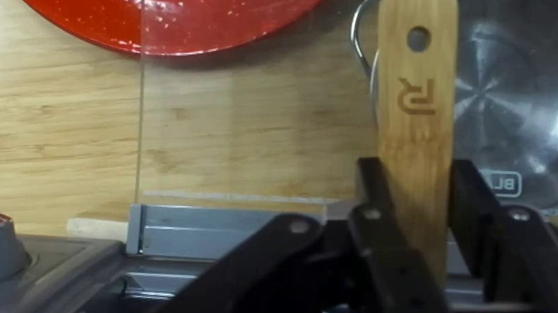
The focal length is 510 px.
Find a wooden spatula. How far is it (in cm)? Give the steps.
Pixel: (419, 7)
Opposite edges: (377, 133), (452, 134)
Size in pixels = √((452 − 377)² + (134 − 133)²) = 75 px
True size ≈ 2.4 cm
Depth = focal length × true size ÷ size in pixels = 510 × 2.4 ÷ 75 = 16.3 cm
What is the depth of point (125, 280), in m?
0.213
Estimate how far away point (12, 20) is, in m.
0.301
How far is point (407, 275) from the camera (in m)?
0.095
